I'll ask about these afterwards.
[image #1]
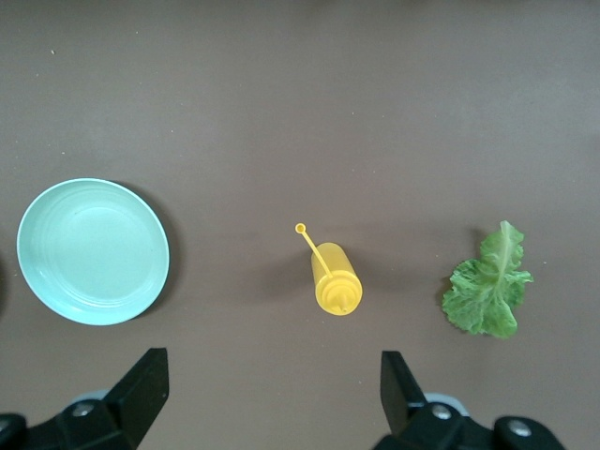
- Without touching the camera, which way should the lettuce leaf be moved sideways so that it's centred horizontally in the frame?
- Left.
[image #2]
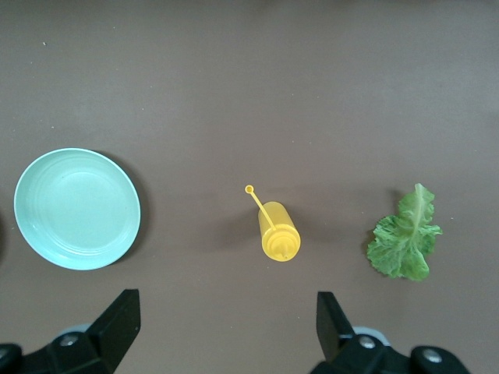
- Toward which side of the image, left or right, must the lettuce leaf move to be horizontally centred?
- Left.
